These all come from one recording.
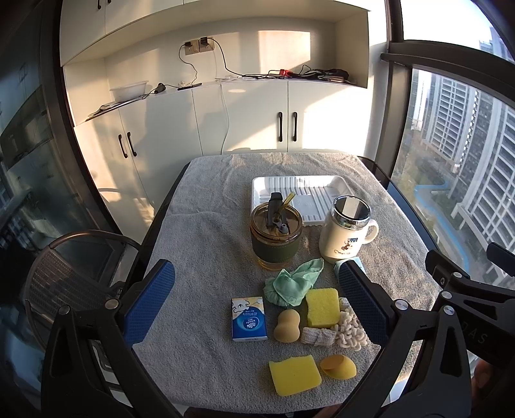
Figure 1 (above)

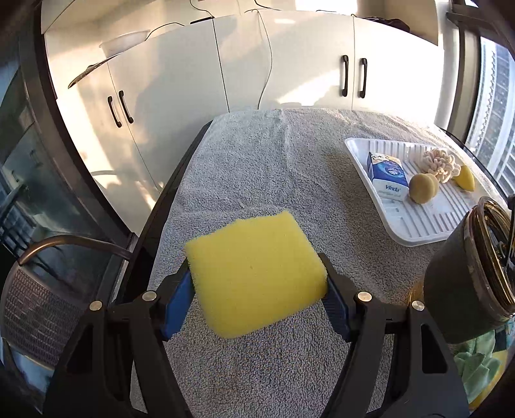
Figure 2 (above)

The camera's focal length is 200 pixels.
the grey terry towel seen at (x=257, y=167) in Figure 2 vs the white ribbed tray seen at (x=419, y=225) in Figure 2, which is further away grey terry towel
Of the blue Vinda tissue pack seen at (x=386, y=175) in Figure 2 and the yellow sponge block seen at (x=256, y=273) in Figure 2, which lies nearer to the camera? yellow sponge block
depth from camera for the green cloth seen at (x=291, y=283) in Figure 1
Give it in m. 0.289
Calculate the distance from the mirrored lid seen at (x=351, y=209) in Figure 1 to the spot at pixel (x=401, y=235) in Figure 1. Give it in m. 0.230
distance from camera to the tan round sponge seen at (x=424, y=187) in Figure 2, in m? 0.183
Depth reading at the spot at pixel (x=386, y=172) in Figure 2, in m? 0.209
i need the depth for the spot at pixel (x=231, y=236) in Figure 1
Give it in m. 0.439
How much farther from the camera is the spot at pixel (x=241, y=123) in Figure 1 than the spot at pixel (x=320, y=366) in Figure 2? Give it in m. 0.660
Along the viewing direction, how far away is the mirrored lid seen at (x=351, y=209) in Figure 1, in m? 0.323
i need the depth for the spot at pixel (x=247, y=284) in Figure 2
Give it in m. 0.089
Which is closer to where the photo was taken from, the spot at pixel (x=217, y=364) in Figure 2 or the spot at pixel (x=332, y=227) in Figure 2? spot at pixel (x=217, y=364) in Figure 2
